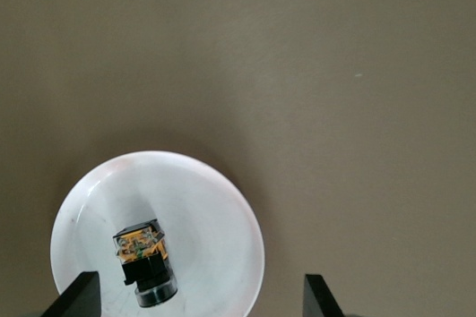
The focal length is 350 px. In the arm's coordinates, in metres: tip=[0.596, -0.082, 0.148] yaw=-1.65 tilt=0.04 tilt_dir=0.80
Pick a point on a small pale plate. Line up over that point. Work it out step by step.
Small pale plate: at (206, 219)
Going straight down, the gripper lands at: (219, 210)
Offset right in the image ≈ -0.011 m
Offset up in the image ≈ -0.009 m
Image right, in the arm's axes = (cos(yaw), sin(yaw)) = (cos(-1.65), sin(-1.65)) = (-0.079, -0.997)
Image up, in the arm's axes = (-sin(yaw), cos(yaw)) = (0.997, -0.079)
Move = offset right · image right + offset up · image up = -0.011 · (-0.079, -0.997) + (-0.009) · (0.997, -0.079) = (-0.008, 0.012) m
New position = tip + move = (0.596, -0.082) + (-0.008, 0.012) = (0.588, -0.070) m
Distance to move = √((-0.008)² + 0.012²) = 0.014 m
Lined up before moving (within 0.02 m)? 0.014 < 0.02, so yes
